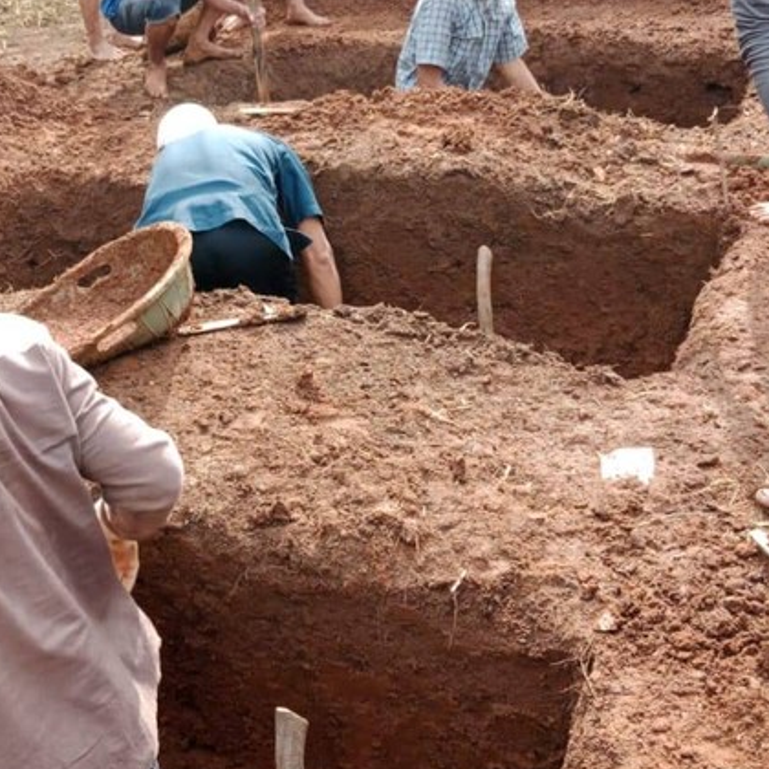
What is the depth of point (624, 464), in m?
3.219
